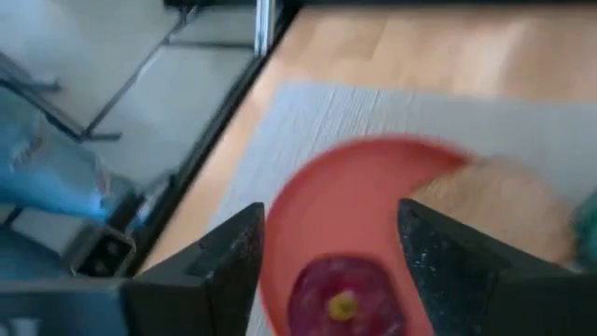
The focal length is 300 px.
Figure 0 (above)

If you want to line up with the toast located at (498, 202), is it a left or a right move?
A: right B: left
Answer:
A
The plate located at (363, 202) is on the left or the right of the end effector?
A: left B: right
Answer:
B
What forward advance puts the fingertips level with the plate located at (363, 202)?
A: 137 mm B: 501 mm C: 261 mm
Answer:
A
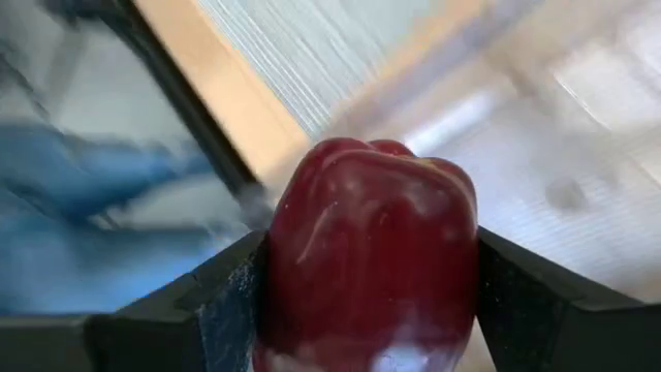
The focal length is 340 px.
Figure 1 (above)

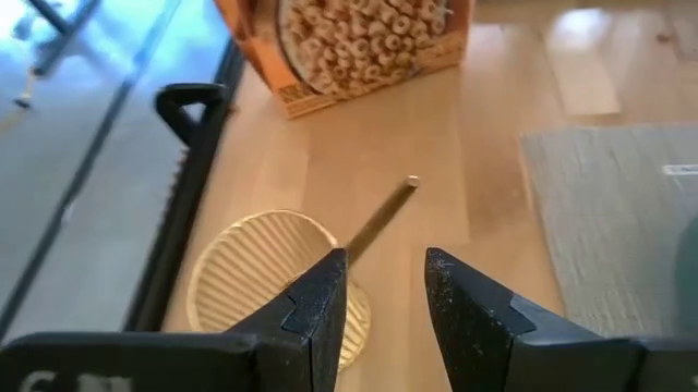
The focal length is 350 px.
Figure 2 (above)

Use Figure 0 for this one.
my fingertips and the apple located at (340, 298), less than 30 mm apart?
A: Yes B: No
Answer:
B
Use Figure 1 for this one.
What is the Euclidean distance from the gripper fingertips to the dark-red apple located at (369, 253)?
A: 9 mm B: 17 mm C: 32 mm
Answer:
C
